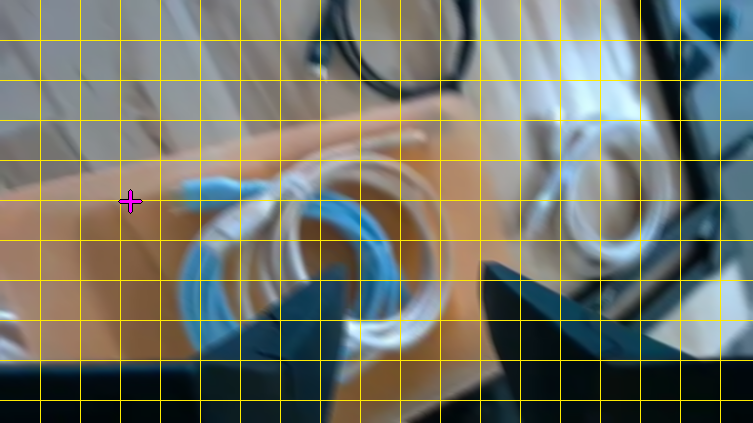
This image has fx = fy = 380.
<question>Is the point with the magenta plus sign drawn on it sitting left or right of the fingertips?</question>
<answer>Left</answer>
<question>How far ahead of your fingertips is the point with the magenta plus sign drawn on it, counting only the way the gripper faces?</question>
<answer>Approx. 12.7 centimeters</answer>
